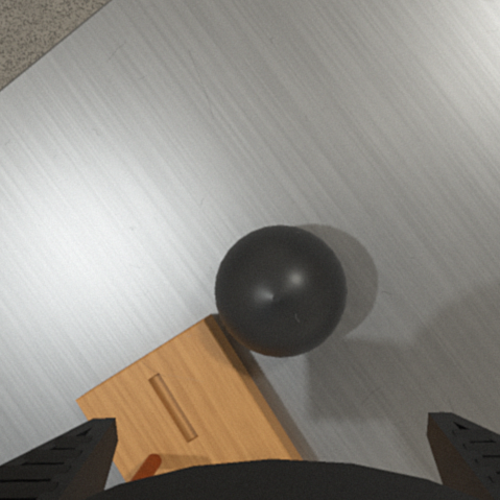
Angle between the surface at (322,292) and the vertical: 53 deg
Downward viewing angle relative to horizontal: 83 deg
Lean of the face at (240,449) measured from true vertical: 90 deg
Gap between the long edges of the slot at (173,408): 0.5 cm
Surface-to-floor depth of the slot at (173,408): 0.3 cm
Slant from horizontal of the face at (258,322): 24 deg
